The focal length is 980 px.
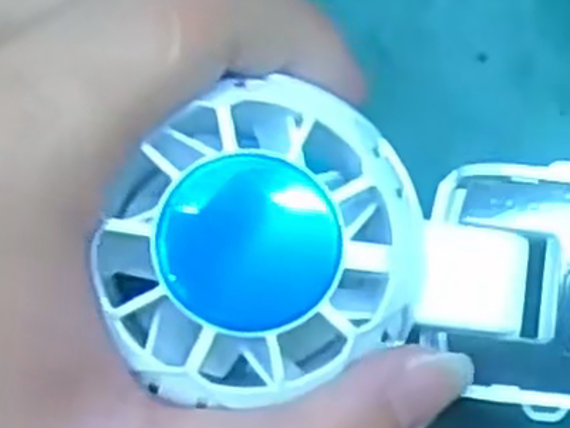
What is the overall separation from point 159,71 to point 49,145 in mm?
19

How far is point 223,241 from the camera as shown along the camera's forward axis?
0.157 metres

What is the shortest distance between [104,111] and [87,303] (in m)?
0.028

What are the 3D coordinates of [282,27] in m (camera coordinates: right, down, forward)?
(0.000, -0.032, 0.175)

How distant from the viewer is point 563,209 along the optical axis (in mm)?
180

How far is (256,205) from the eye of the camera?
0.519ft

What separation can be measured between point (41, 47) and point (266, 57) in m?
0.037

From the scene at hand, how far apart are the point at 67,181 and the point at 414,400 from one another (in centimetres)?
6.3

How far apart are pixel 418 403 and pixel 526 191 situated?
0.046 metres

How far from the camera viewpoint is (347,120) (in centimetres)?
16.8

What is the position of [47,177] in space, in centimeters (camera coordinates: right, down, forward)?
(-3.1, -0.5, 14.7)

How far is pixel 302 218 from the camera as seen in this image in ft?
0.520

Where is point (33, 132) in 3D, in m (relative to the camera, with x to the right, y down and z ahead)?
(-0.033, -0.011, 0.146)

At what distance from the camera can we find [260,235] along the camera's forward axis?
6.22 inches

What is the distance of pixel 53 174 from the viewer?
0.147 meters

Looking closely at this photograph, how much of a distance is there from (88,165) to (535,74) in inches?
4.25

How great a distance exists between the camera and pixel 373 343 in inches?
6.49

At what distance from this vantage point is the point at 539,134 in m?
0.212
